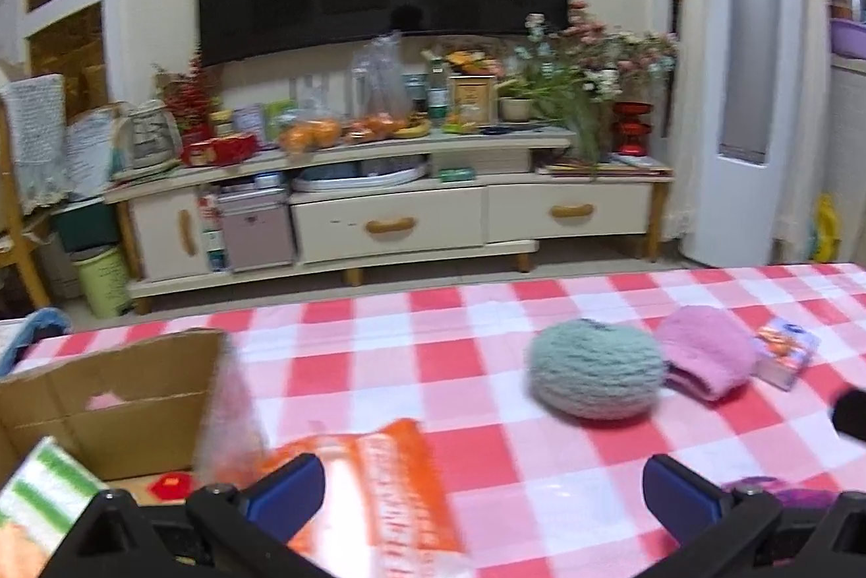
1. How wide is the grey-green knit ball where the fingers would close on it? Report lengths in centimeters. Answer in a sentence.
A grasp on the grey-green knit ball requires a jaw opening of about 6.5cm.
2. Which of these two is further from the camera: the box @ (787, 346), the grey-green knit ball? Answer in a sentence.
Depth comparison of the box @ (787, 346) and the grey-green knit ball: the farther is the box.
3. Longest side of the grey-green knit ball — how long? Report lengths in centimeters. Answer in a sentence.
A ruler laid along the grey-green knit ball would read about 9.2cm.
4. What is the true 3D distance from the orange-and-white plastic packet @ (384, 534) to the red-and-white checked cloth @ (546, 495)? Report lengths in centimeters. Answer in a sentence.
Measured point to point, the orange-and-white plastic packet @ (384, 534) and the red-and-white checked cloth @ (546, 495) are 12.6cm apart.
